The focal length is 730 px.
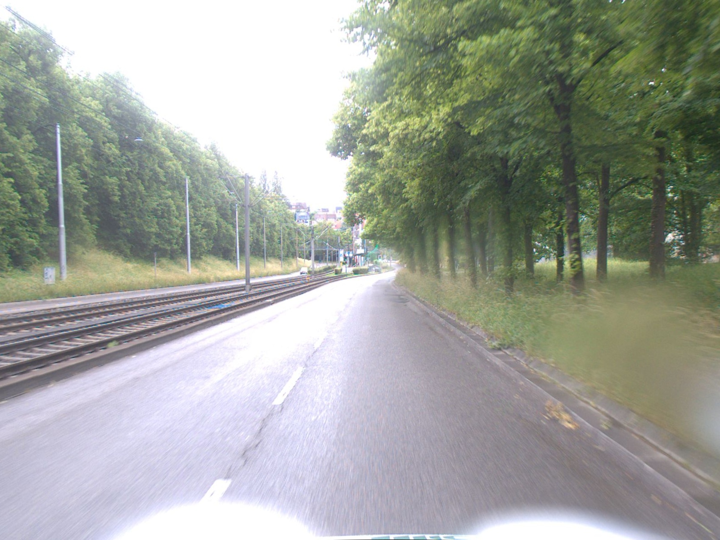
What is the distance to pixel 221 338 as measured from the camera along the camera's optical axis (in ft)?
51.7

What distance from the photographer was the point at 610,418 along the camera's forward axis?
6.83 m

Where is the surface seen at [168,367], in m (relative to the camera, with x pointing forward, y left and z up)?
(11.27, 2.93, -1.43)

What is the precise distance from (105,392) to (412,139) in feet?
40.7

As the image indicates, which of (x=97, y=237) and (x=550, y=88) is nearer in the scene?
(x=550, y=88)

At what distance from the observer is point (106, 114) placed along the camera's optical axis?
64.9 meters

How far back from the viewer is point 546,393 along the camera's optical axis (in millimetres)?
8592

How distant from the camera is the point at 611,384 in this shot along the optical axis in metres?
7.38

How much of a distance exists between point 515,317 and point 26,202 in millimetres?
42839

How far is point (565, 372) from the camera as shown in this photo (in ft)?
29.9

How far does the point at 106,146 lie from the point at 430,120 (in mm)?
50514

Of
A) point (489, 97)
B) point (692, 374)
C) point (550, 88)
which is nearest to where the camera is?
point (692, 374)

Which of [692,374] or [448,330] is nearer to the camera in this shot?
[692,374]

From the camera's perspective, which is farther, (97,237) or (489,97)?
(97,237)

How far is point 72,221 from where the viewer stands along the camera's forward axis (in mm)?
52776

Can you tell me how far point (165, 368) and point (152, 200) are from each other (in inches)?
2378

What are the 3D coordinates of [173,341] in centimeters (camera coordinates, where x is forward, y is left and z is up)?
(1505, 380, -139)

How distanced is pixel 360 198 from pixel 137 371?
28793 mm

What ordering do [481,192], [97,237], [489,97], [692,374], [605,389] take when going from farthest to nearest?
[97,237]
[481,192]
[489,97]
[605,389]
[692,374]

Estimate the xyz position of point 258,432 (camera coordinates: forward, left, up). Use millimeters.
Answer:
(6860, 942, -1450)

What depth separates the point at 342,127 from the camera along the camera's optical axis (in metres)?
23.7

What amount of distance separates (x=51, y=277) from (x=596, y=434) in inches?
1703

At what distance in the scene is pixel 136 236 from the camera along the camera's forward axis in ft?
224
